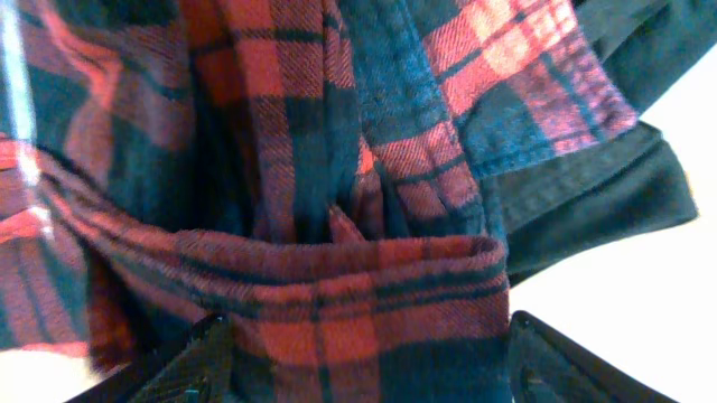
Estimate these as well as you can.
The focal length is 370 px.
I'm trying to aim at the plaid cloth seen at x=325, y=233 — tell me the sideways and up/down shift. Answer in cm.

0.9 centimeters left / 1.8 centimeters up

